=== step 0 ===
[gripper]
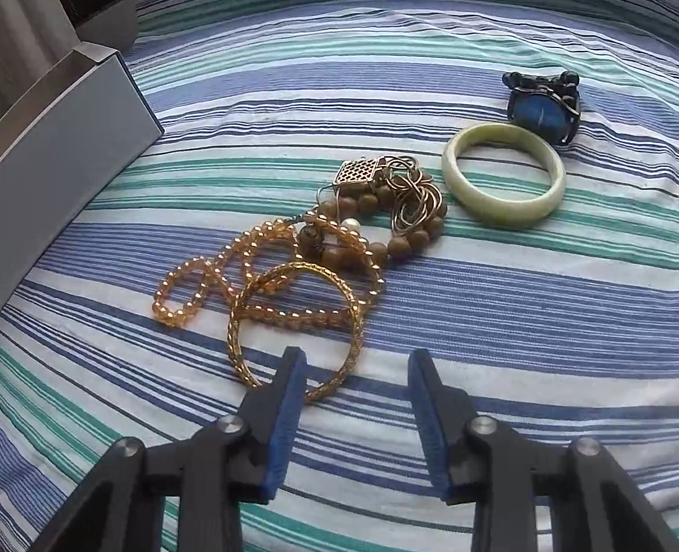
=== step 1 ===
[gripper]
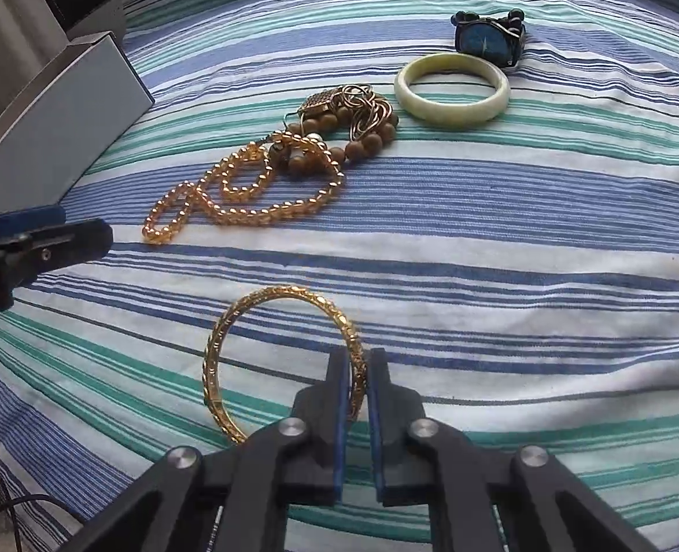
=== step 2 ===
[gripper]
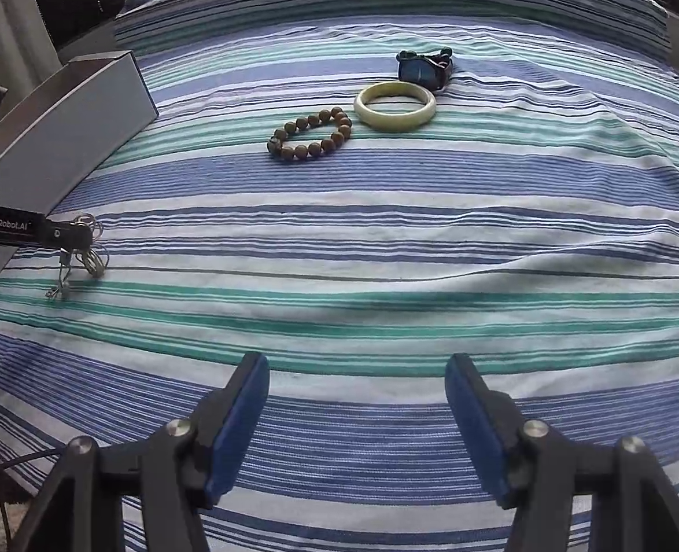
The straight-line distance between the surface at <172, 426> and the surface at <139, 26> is 83.2 centimeters.
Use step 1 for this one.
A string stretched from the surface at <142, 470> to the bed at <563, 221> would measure 24.4 centimeters.
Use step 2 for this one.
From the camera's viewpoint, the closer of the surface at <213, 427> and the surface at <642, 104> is the surface at <213, 427>.
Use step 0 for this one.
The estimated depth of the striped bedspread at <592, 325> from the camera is 14.0 centimeters.
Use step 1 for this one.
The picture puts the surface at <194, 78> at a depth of 31.1 centimeters.
